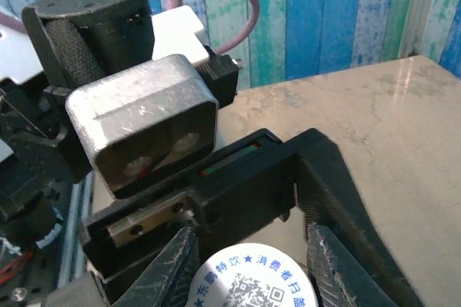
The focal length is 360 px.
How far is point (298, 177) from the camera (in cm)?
16.9
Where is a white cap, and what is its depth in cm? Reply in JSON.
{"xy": [251, 301], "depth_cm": 7.6}
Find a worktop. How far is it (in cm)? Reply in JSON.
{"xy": [432, 134], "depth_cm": 59.3}
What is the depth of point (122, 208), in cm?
15.3
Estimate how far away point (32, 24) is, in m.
0.19
